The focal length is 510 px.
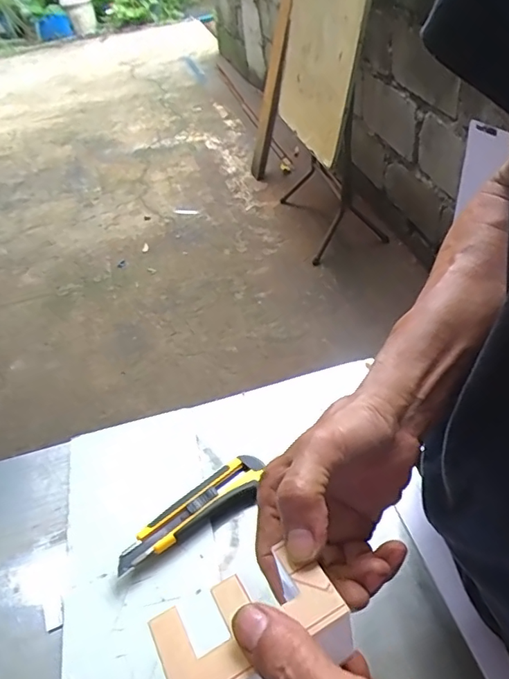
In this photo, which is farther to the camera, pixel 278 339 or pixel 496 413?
pixel 278 339

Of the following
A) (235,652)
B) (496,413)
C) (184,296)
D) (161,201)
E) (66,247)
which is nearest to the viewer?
(235,652)

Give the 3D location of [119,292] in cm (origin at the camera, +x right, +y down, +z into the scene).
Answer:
(-51.3, -17.8, 193.9)

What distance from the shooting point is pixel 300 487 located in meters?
0.253

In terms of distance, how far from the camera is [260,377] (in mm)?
1625

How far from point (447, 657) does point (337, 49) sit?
5.255ft

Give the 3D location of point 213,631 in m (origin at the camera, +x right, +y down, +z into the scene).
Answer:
(-0.035, 0.247, 0.432)

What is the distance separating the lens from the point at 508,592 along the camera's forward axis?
284 millimetres

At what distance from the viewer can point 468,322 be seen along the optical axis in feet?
1.140

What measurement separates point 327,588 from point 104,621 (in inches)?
11.43

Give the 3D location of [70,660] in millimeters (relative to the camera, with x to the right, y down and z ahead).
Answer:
(-153, 267, 424)

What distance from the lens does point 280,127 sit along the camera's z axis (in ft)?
8.469

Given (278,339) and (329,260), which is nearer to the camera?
(278,339)

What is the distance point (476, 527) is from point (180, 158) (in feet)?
8.763

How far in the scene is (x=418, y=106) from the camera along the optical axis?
62.69 inches

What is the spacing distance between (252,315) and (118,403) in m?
0.536

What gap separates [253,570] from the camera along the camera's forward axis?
46.4 cm

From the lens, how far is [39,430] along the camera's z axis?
1.524m

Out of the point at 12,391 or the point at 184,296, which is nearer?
the point at 12,391

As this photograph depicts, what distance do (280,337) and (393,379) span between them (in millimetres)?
1349

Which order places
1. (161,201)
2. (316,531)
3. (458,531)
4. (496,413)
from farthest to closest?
(161,201), (458,531), (496,413), (316,531)

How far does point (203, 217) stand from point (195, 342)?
0.777 m
